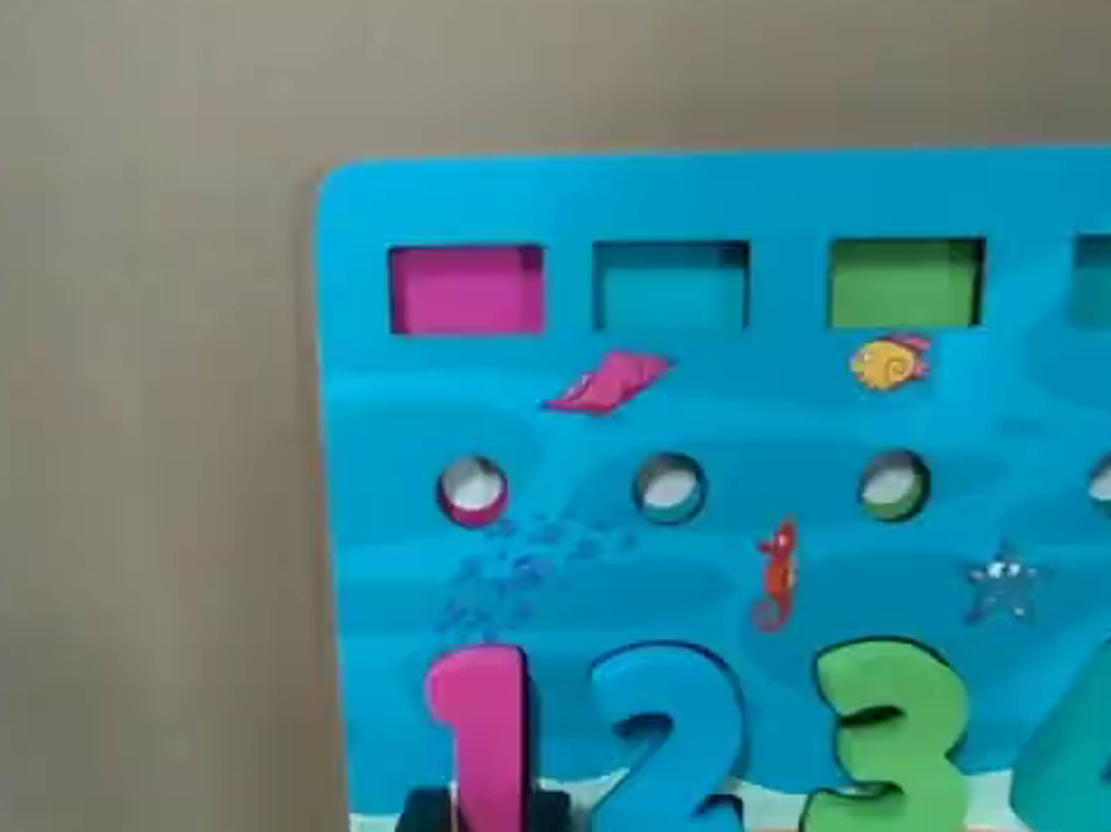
Input: If a spotlight crossed the photo starting at the right edge, would it light the toy board seen at (804, 506) after or before lighting the centre?
Output: before
Input: Sliding the camera sideways to get the toy board seen at (804, 506) out of the shot quickest, which way should it move, right or left?
Output: left
